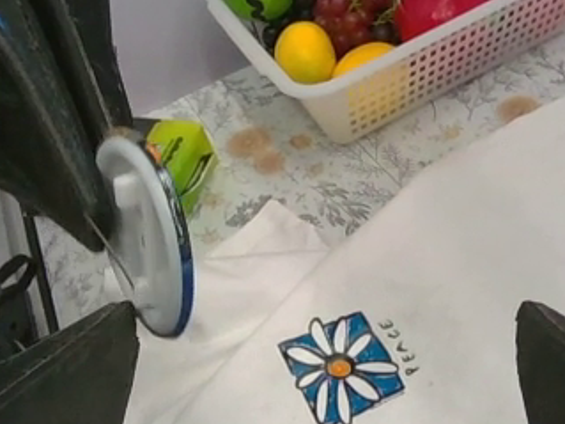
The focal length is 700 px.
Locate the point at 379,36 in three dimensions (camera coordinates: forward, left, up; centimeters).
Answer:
(66.9, -9.4, 16.8)

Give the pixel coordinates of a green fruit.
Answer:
(181, 153)

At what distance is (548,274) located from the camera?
51.7 cm

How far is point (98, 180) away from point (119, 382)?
42 millimetres

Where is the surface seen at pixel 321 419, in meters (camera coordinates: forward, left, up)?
(0.491, -0.028, -0.148)

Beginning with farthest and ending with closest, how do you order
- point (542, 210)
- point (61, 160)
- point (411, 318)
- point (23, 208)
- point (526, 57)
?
point (23, 208), point (526, 57), point (542, 210), point (411, 318), point (61, 160)

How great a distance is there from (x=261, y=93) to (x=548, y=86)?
29.4 centimetres

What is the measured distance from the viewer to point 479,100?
0.66 metres

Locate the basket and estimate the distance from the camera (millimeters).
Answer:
(473, 38), 613 millimeters

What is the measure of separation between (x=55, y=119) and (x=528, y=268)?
1.465ft

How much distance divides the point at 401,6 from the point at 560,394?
578mm

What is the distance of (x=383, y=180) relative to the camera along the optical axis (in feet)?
2.05

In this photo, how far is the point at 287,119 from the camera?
71.4 centimetres

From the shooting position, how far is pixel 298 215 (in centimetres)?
62.5

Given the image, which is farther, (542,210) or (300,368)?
(542,210)

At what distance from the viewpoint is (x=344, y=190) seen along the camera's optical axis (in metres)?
0.63

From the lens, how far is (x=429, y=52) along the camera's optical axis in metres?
0.60

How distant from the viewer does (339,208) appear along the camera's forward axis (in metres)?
0.62

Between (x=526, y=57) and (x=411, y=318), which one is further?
(x=526, y=57)
